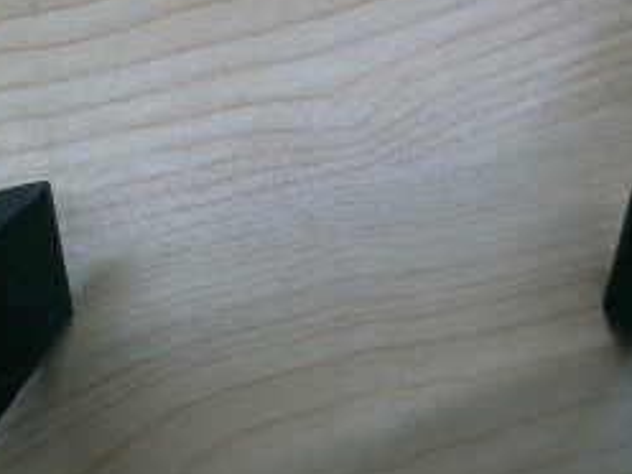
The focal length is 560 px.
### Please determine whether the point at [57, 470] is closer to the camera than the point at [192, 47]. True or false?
true

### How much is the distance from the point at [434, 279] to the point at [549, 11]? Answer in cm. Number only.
6.9

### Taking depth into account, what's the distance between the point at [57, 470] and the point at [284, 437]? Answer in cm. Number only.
3.9

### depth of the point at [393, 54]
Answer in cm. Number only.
11.8

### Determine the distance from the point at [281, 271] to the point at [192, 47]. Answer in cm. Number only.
5.2

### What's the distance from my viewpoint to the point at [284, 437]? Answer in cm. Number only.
9.6

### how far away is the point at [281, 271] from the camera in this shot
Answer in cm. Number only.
10.4

